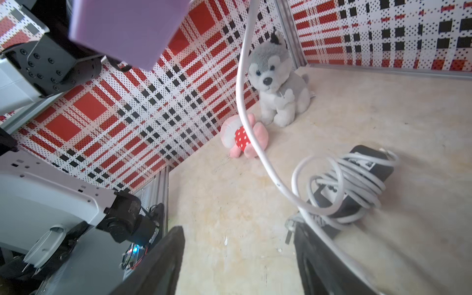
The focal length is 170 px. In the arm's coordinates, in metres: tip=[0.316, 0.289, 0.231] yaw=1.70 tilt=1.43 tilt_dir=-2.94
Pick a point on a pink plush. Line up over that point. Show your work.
Pink plush: at (235, 139)
Where the gripper would land: below the image
Offset right in the image ≈ -0.094 m
Offset up in the image ≈ 0.366 m
Image right, in the arm's axes = (cos(yaw), sin(yaw)) = (cos(1.70), sin(1.70)) = (-0.129, 0.992)
Image up, in the arm's axes = (-sin(yaw), cos(yaw)) = (-0.992, -0.129)
Move = offset right * image right + offset up * image up = -0.094 * (-0.129, 0.992) + 0.366 * (-0.992, -0.129) = (-0.351, -0.140) m
New position = tip + move = (0.316, 0.289) + (-0.351, -0.140) = (-0.035, 0.149) m
Length of the move = sqrt((-0.351)^2 + (-0.140)^2) = 0.378 m
Lined up before moving (within 0.02 m)? 0.378 >= 0.02, so no
